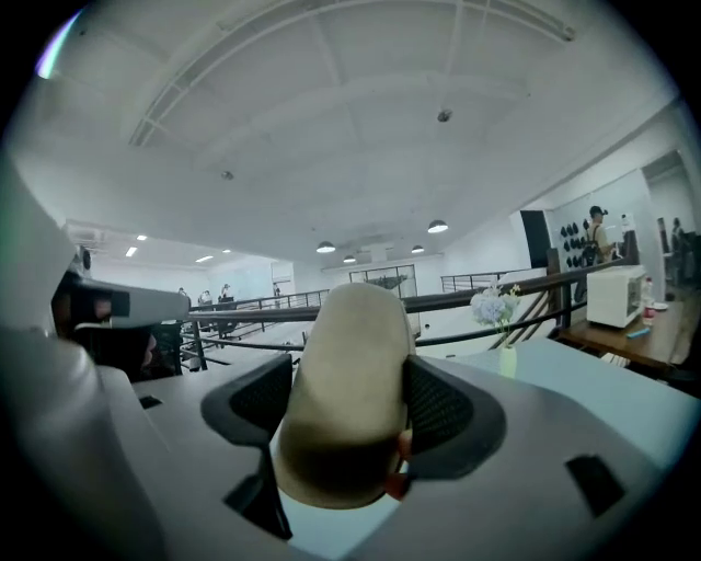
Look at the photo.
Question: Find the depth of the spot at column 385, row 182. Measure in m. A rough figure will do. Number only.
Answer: 3.5

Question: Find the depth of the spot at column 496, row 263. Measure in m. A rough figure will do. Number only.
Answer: 3.5

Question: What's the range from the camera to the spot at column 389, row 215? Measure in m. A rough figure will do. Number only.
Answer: 5.1

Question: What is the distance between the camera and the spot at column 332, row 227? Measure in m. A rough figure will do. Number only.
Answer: 5.3

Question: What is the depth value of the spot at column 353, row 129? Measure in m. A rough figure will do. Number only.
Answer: 2.1

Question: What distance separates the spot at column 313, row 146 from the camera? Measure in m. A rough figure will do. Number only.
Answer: 2.4

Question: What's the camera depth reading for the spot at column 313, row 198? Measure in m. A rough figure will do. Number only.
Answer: 3.9

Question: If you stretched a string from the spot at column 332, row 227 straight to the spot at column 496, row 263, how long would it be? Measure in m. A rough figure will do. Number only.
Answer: 5.0

